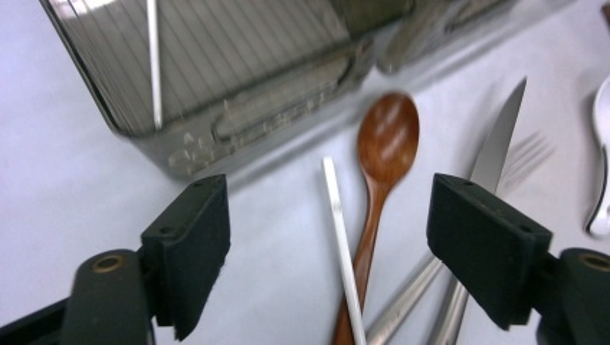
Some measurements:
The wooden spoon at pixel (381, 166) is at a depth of 0.202 m.
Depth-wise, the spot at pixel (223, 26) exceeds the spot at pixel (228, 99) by 0.092 m.
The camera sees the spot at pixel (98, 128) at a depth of 0.193 m.
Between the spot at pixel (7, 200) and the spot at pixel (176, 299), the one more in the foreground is the spot at pixel (176, 299).
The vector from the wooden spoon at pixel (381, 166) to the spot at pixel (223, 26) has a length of 0.148 m.
